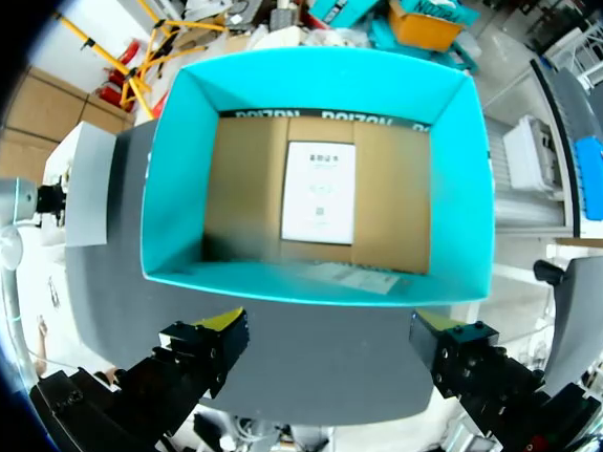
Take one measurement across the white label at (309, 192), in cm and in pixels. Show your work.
Physical size ≈ 11.3 cm
Edges: (283, 191), (355, 194)
Apparent size = √((355 − 283)² + (194 − 191)²) = 72 px
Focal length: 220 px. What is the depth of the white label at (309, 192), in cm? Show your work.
Distance from the camera = focal length × physical size ÷ apparent size = 220 × 11.3 ÷ 72 = 34.5 cm
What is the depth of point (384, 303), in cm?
19.4
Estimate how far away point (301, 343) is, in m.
0.348
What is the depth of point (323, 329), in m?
0.349
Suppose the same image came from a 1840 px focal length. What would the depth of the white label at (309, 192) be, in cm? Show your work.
Distance from the camera = focal length × physical size ÷ apparent size = 1840 × 11.3 ÷ 72 = 288.8 cm
